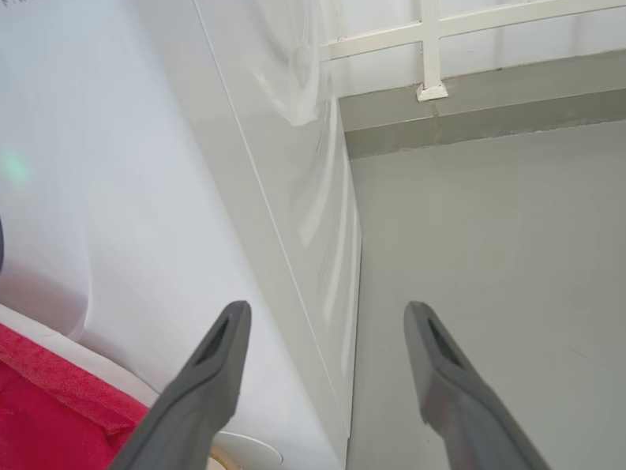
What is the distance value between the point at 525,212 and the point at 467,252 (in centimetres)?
13.9

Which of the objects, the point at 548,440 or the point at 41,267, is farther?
the point at 548,440

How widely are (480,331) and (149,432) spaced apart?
530 millimetres

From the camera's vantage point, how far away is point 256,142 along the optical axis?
0.769 ft

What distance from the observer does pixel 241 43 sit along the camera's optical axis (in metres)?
0.223

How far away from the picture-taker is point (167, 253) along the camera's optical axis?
21.1 centimetres

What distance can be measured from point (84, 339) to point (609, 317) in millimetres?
587

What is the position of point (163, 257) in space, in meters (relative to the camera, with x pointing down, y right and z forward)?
(0.012, -0.082, 0.212)

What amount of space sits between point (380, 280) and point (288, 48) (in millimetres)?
409

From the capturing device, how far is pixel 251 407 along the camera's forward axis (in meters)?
0.320

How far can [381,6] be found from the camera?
0.941 meters

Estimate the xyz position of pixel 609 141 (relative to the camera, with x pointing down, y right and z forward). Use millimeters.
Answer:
(-189, 601, 769)

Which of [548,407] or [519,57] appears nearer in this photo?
[548,407]

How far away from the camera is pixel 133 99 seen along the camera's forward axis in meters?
0.156

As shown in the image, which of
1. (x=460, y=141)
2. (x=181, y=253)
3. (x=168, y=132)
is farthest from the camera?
(x=460, y=141)

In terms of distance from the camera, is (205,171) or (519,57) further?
(519,57)

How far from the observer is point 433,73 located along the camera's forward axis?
945 mm

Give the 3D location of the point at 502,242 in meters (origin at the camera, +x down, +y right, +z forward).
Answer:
(0.013, 0.312, 0.631)

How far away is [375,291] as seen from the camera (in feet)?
2.026

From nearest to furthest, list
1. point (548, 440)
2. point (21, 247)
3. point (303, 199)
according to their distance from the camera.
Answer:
point (21, 247), point (303, 199), point (548, 440)

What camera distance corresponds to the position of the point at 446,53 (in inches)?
40.53

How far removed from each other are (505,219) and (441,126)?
12.74 inches

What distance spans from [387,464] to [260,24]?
442 mm
